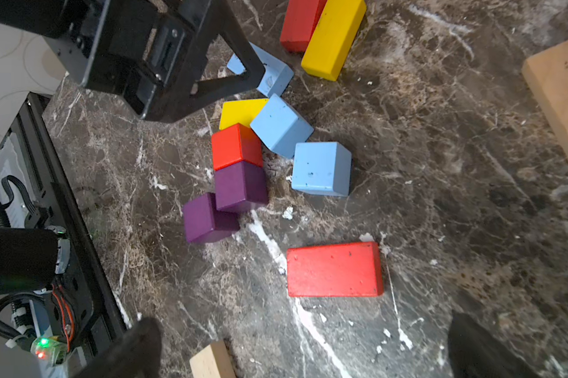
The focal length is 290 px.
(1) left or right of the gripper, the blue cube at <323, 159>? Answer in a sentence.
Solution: With respect to the fingers, the blue cube at <323, 159> is located on the right.
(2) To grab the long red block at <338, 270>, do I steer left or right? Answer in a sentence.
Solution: With respect to the fingers, the long red block at <338, 270> is located on the right.
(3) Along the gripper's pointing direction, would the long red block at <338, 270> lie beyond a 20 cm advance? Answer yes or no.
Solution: no
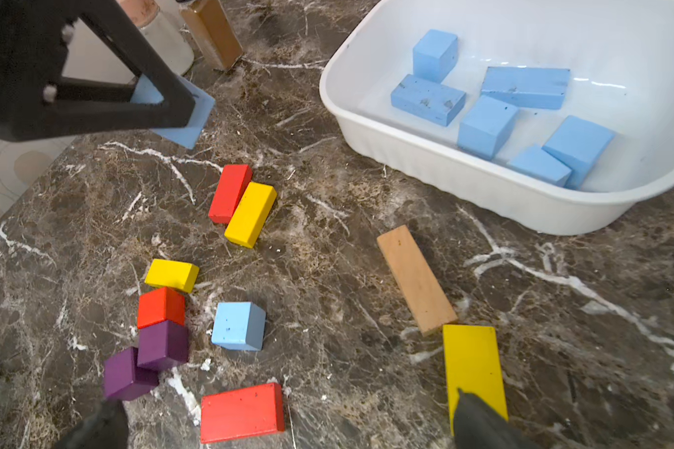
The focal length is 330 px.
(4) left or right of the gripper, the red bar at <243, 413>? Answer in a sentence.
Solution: With respect to the fingers, the red bar at <243, 413> is located on the left.
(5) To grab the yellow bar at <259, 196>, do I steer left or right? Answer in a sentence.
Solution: With respect to the fingers, the yellow bar at <259, 196> is located on the left.
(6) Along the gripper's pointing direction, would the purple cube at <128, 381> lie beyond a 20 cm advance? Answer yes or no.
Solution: no
